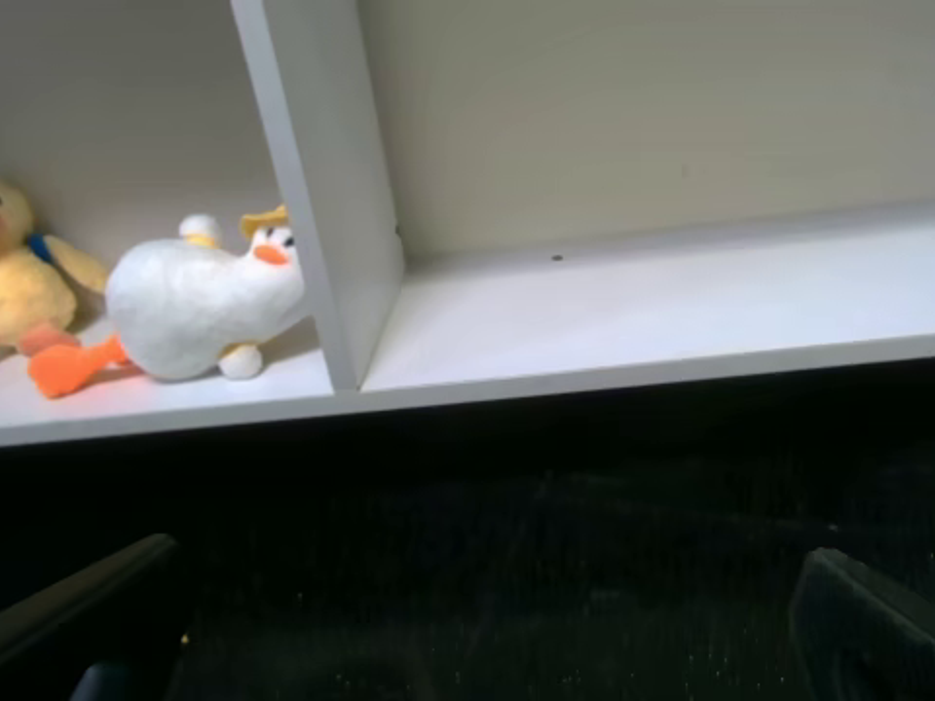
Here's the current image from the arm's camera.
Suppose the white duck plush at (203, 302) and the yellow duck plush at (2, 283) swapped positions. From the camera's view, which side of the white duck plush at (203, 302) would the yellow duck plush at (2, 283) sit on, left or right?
right
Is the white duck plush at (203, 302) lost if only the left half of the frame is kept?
no
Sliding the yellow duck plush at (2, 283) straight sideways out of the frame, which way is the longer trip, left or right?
right
